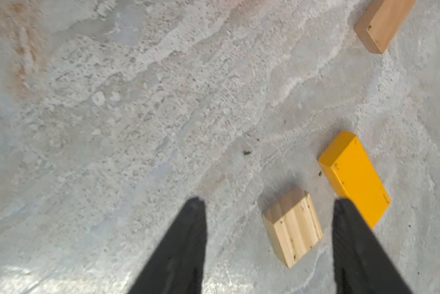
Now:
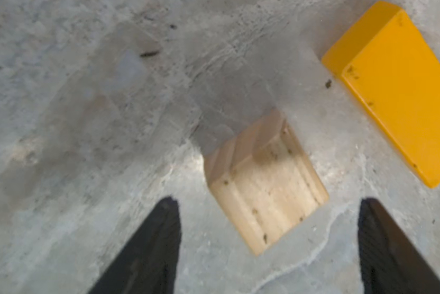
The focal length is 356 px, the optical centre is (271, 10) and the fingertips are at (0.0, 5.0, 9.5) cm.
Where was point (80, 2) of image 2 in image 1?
[223, 126]
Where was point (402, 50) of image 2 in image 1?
[356, 154]
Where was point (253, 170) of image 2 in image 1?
[293, 214]
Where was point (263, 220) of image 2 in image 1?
[294, 245]
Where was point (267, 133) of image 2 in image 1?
[298, 197]
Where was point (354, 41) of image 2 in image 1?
[334, 149]
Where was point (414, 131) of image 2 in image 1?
[361, 198]
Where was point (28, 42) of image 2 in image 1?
[199, 145]
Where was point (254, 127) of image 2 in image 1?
[287, 195]
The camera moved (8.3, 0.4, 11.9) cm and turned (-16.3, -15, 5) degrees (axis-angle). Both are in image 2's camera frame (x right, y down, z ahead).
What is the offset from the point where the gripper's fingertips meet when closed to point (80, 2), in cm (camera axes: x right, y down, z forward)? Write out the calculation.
In image 1: (223, 126)
Lens distortion: small
Without the rotation = (223, 126) rotated by (16.3, 15, -5) degrees = (323, 20)
Disparity in x = 323 - 80 = 243 px
Pixels from centre = 323 - 271 = 52 px
Depth = (focal length × move right - pixels from centre × move ahead) / disparity = (356 × 8.3 - 52 × 11.9) / 243 = (2954.8 - 618.8) / 243 = 2336 / 243 = 9.6 cm
Right of the camera = (x - centre x) × depth / focal length = (80 - 271) × 9.6 / 356 = -5.2 cm
Down from the camera = (y - centre y) × depth / focal length = (2 - 10) × 9.6 / 356 = -0.2 cm
Offset = (right, down, depth) - fingertips = (-5.2, -0.2, 9.6) - (0.0, 5.0, 9.5) = (-5.2, -5.2, 0.1) cm
If I closed now, would that point be between the fingertips? no
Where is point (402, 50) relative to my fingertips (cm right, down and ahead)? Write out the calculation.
In image 1: (356, 154)
Lens distortion: small
Without the rotation = (356, 154) rotated by (16.3, 15, -5) degrees = (463, 42)
Disparity in x = 463 - 402 = 61 px
Pixels from centre = 463 - 271 = 192 px
Depth = (focal length × move right - pixels from centre × move ahead) / disparity = (356 × 8.3 - 192 × 11.9) / 61 = (2954.8 - 2284.8) / 61 = 670 / 61 = 11.0 cm
Right of the camera = (x - centre x) × depth / focal length = (402 - 271) × 11.0 / 356 = 4.0 cm
Down from the camera = (y - centre y) × depth / focal length = (50 - 10) × 11.0 / 356 = 1.2 cm
Offset = (right, down, depth) - fingertips = (4.0, 1.2, 11.0) - (0.0, 5.0, 9.5) = (4.0, -3.8, 1.5) cm
If I closed now, would that point be between the fingertips? no
